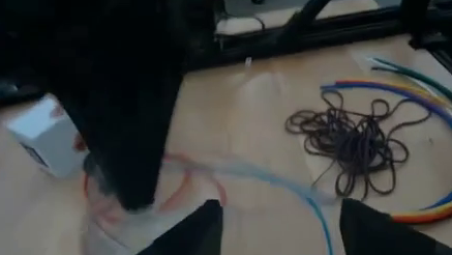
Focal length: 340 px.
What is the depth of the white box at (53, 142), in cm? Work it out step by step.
Actual size ≈ 9.2 cm
Edges: (28, 110), (75, 170)
Size in pixels = sqrt((75 - 28)^2 + (170 - 110)^2) = 76 px
Distance from the camera = focal length * actual size / size in pixels = 340 * 9.2 / 76 = 41.2 cm
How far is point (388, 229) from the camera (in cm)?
8.3
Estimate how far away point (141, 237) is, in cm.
35.3
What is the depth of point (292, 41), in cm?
57.1
